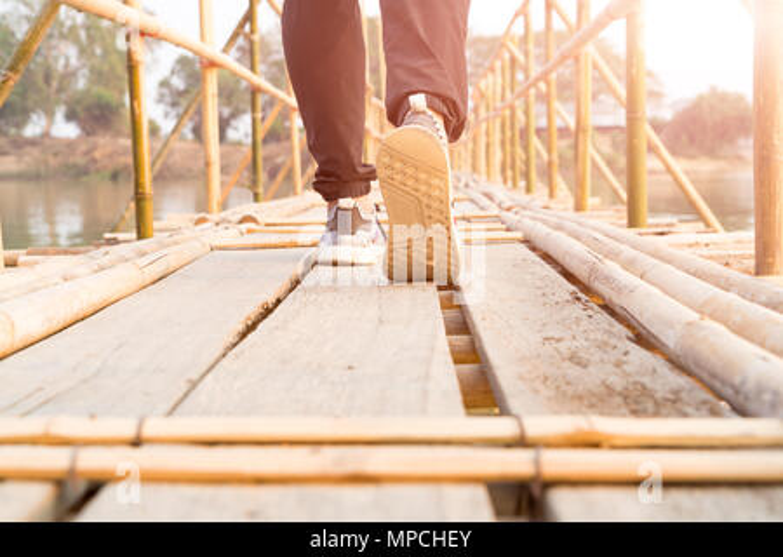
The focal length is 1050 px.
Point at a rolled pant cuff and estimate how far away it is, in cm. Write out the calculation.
Pixel: (341, 188)
Endpoints: (315, 190), (369, 187)
Apparent size = √((369 - 315)² + (190 - 187)²) = 54 px
Physical size ≈ 9.1 cm
Distance = focal length × physical size / apparent size = 1050 × 9.1 / 54 = 176.9 cm
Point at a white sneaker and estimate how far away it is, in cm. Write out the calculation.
Pixel: (352, 234)
Endpoints: (341, 265), (366, 195)
Apparent size = √((366 - 341)² + (265 - 195)²) = 74 px
Physical size ≈ 12.4 cm
Distance = focal length × physical size / apparent size = 1050 × 12.4 / 74 = 175.9 cm
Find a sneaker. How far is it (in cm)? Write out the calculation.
Pixel: (418, 199)
Endpoints: (413, 96), (423, 279)
Apparent size = √((423 - 413)² + (279 - 96)²) = 183 px
Physical size ≈ 26.6 cm
Distance = focal length × physical size / apparent size = 1050 × 26.6 / 183 = 152.6 cm
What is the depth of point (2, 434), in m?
1.04
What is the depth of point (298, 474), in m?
1.00
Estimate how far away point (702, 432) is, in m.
1.03
